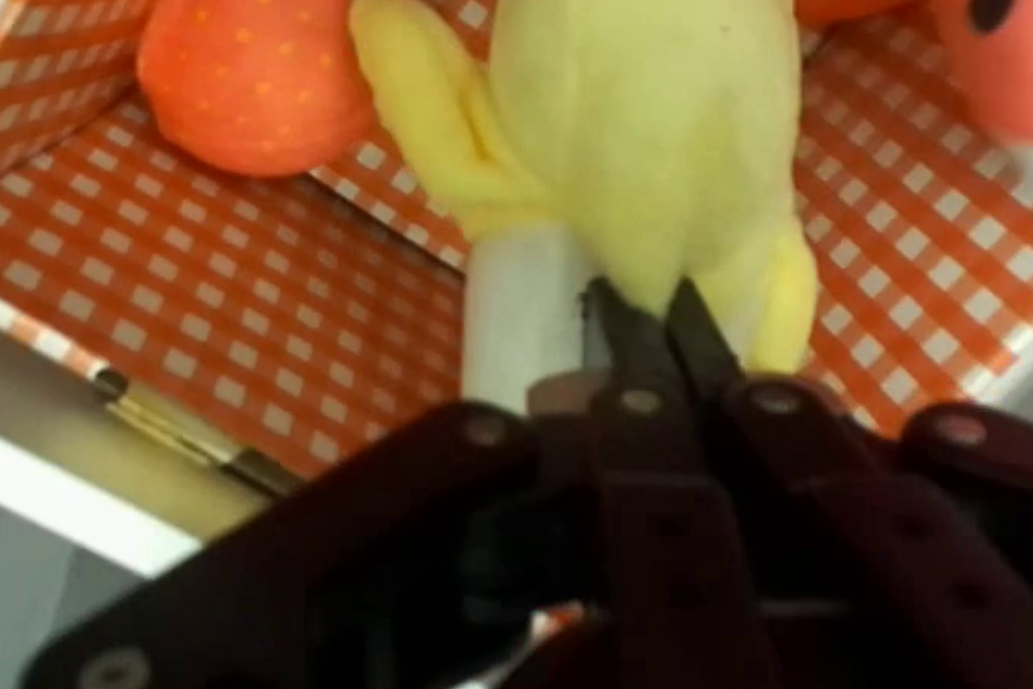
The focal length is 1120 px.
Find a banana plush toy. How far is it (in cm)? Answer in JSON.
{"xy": [619, 133], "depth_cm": 16.8}
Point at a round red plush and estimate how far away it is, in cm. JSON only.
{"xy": [247, 67], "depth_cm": 22.4}
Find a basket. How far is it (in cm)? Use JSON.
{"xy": [239, 301], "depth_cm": 23.0}
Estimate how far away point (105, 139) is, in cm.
24.0
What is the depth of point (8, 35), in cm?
17.2
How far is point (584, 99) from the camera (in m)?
0.170
